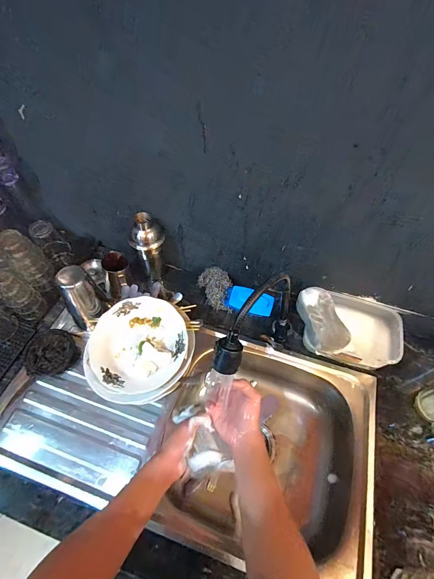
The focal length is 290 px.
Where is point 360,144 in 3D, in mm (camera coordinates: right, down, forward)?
(215, -217, 438)

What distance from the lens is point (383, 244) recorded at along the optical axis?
0.56 metres

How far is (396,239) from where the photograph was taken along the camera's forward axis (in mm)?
539

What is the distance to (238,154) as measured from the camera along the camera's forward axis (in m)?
0.53

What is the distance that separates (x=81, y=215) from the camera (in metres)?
0.79

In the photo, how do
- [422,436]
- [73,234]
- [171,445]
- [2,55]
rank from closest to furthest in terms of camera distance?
[171,445]
[2,55]
[422,436]
[73,234]

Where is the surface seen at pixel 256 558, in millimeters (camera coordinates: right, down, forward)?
(50, 339, 369)

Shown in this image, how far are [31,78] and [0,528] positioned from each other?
1569 millimetres

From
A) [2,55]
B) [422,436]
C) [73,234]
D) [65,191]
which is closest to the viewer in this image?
[2,55]

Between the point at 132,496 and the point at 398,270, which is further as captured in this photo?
the point at 398,270

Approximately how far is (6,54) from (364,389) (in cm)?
96.8

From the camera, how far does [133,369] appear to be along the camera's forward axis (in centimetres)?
54.0

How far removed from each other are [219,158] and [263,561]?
621 mm

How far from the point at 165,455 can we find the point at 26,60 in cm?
75.0

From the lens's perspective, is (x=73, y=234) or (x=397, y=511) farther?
(x=73, y=234)

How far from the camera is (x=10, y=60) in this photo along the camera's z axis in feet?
1.78

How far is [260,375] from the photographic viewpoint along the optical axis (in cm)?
81.6

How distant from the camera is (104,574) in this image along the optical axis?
1.176ft

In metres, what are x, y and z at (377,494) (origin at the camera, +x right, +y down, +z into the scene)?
(0.295, 0.376, 0.537)

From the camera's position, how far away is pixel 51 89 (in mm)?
590

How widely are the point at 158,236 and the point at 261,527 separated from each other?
0.56 metres

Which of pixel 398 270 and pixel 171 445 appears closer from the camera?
pixel 171 445

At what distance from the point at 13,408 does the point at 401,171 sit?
822 millimetres
